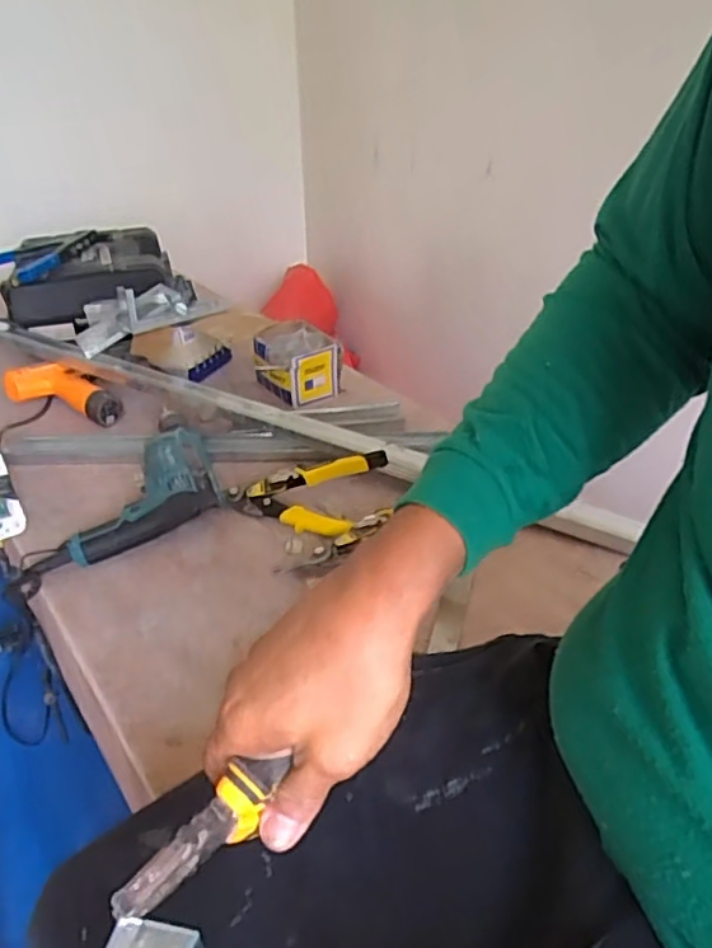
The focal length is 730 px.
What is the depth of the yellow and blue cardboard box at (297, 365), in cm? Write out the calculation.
Endpoints: (254, 364), (341, 364)
Real size ≈ 14.0 cm
Size in the image = 341 - 254 = 87 px
Distance from the camera = focal length × real size / size in the image = 730 × 14.0 / 87 = 117.5 cm
